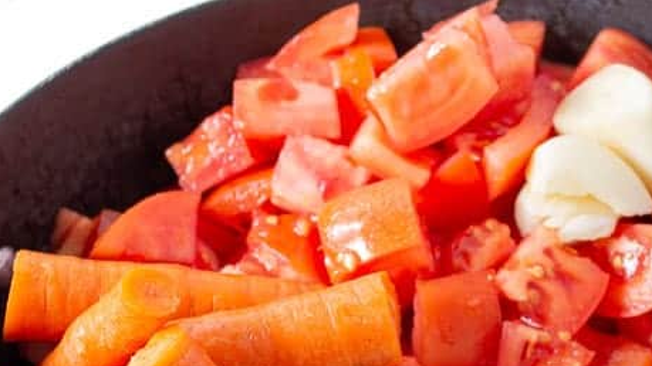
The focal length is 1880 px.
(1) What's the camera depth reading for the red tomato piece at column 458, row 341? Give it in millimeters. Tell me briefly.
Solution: 472 millimetres or so.
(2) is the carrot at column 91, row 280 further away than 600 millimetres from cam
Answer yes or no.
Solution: no
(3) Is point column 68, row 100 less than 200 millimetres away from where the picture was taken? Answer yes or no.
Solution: no
